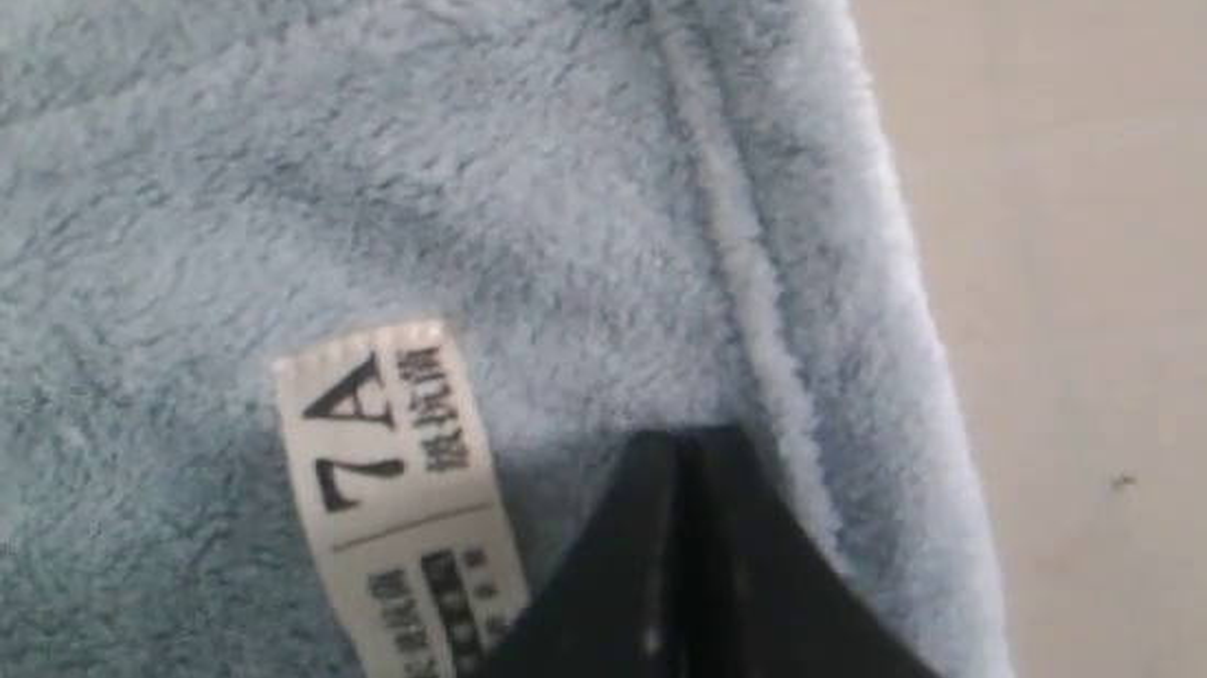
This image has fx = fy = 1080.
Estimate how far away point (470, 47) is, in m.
0.11
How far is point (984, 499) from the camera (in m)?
0.11
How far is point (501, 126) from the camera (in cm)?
11.1
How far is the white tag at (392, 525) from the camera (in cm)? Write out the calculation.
Actual size ~ 2.0 cm
Opposite edges: (312, 551), (498, 492)
Apparent size = sqrt((498 - 312)**2 + (551 - 492)**2) = 195 px
Distance from the camera = focal length * actual size / apparent size = 1080 * 2.0 / 195 = 11.1 cm
